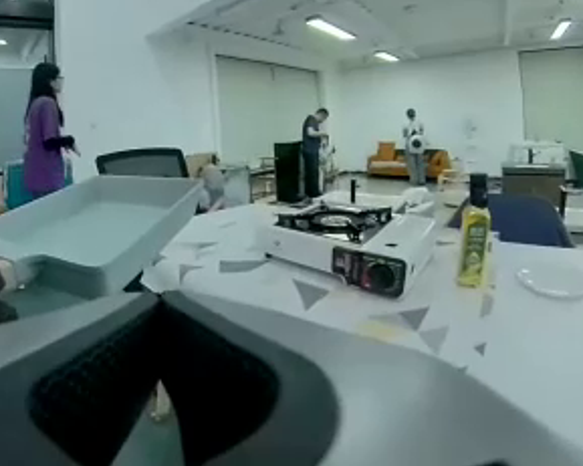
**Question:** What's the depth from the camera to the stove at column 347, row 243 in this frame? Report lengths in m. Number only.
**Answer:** 0.61

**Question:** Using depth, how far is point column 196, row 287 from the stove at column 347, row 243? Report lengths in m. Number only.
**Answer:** 0.30

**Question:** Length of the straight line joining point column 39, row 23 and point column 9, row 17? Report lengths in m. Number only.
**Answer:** 0.37

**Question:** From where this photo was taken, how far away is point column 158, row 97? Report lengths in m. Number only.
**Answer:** 3.35

